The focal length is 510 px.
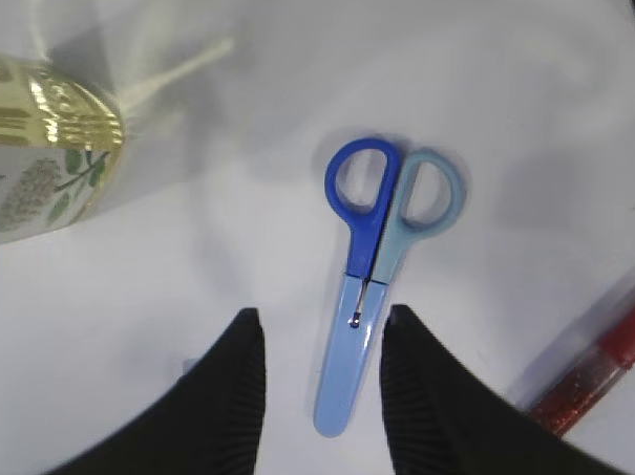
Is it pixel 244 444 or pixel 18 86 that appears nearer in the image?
pixel 244 444

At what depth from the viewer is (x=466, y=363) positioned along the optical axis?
213mm

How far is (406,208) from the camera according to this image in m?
0.20

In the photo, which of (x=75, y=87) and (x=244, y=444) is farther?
(x=75, y=87)

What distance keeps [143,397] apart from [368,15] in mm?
188

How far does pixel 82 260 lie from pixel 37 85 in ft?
0.26

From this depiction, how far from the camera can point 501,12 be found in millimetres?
192

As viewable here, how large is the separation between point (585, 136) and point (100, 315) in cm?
21.2

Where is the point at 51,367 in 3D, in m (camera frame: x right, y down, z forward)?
(-0.118, 0.058, 0.236)

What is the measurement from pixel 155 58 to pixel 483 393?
186 mm

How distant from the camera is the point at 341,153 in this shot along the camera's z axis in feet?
0.66

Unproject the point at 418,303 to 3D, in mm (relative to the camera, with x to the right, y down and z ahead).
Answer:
(41, 27, 211)

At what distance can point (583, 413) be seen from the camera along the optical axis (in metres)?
0.20

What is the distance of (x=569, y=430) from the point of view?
21.3cm

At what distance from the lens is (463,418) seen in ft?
0.25

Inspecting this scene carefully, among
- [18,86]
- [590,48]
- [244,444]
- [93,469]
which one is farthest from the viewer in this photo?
[590,48]

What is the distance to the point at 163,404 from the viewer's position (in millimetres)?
81

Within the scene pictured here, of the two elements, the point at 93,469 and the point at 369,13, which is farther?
the point at 369,13

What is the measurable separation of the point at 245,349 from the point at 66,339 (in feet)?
0.55

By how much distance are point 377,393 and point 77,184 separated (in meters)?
0.14

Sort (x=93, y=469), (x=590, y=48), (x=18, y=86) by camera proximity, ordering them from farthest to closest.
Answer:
(x=590, y=48), (x=18, y=86), (x=93, y=469)

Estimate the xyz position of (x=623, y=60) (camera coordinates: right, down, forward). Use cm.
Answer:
(11.4, -6.6, 18.9)

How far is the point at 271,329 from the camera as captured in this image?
221 mm
